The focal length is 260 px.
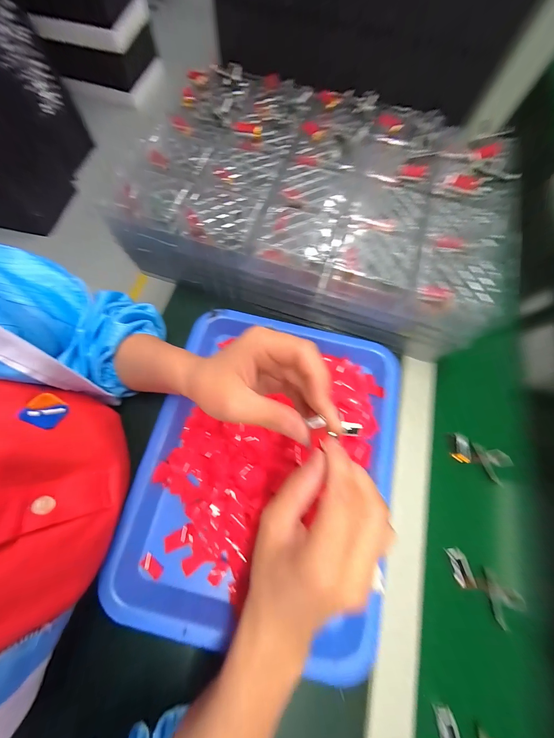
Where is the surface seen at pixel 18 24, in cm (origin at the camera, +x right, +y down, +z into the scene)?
(-102.8, -137.0, 102.0)

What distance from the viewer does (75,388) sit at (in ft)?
0.710

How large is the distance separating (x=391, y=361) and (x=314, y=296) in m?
0.128

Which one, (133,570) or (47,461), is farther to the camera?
(133,570)

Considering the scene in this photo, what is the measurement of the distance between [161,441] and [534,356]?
159.0 cm

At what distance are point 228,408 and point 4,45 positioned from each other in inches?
71.43

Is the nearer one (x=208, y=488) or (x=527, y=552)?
(x=208, y=488)

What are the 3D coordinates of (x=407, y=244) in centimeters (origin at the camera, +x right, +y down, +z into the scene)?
(14.0, -13.5, 27.7)

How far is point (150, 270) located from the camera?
36.6 centimetres

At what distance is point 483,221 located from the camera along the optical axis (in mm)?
291

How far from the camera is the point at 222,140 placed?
0.325m

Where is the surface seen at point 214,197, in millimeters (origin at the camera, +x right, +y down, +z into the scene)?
(-71, -196, 292)

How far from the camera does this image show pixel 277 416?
0.567 ft

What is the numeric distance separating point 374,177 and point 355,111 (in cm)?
12.2

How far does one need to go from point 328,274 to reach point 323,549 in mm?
243

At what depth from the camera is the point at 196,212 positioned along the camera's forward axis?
28.3 centimetres

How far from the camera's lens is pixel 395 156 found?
309 mm

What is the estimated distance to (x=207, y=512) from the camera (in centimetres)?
27.6

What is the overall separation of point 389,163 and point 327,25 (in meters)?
0.614

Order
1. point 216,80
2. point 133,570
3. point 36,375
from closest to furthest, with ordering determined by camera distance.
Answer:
point 36,375 → point 133,570 → point 216,80

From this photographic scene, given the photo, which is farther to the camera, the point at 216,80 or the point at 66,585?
the point at 216,80

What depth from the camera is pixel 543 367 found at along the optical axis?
1172 millimetres

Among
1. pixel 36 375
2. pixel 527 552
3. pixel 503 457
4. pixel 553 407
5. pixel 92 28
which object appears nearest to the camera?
pixel 36 375
